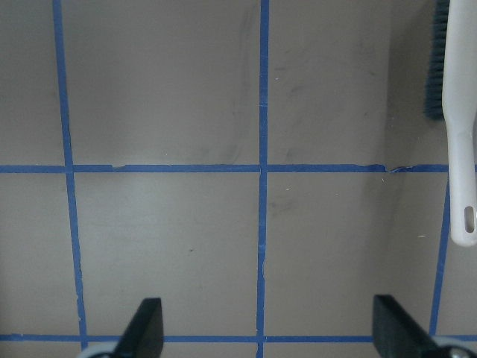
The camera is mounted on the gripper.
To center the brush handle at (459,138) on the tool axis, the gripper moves 222 millimetres right and 82 millimetres up.
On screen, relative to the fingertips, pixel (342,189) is higher.
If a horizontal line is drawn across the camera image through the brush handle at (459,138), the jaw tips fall below it.
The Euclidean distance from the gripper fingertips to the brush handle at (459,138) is 319 millimetres.
